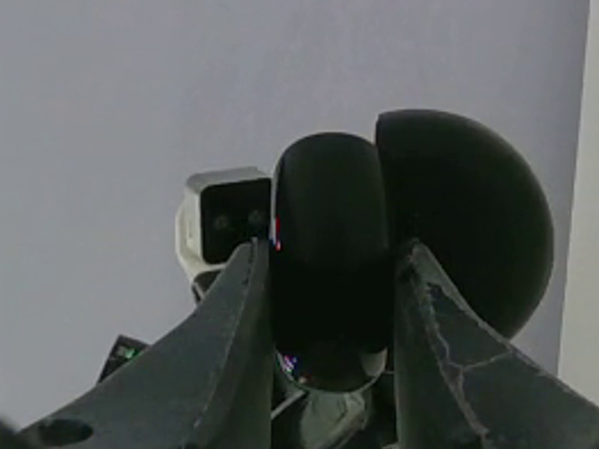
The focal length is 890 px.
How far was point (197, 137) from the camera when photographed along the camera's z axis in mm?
862

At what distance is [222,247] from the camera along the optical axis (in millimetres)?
435

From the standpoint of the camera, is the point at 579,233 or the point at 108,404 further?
the point at 579,233

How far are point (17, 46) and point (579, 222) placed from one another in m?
0.55

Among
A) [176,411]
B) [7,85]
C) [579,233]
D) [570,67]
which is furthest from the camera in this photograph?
[7,85]

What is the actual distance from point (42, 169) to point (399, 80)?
36.0cm

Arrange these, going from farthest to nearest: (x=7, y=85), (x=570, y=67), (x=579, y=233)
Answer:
(x=7, y=85)
(x=570, y=67)
(x=579, y=233)

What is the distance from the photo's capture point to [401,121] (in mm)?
150

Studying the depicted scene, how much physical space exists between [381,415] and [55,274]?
23.27 inches

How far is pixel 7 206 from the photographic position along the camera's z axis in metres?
0.89

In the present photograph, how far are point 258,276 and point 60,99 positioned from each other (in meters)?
0.79

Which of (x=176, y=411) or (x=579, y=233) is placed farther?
(x=579, y=233)

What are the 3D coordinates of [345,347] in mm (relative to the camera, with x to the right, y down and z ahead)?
(7, 19, 137)

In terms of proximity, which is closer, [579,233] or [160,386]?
[160,386]

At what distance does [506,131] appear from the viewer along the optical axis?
83.1 cm

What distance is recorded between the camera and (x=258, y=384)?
0.345 feet

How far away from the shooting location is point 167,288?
35.20 inches

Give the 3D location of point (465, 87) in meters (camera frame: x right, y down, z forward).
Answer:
(0.157, -0.129, 0.827)

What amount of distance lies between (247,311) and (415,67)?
29.31 inches

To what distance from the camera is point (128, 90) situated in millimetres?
860

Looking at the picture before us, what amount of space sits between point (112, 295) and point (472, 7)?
1.471ft

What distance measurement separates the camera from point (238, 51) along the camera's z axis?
843 mm

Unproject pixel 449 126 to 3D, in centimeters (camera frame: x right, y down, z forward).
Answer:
(2.6, -1.7, 14.9)
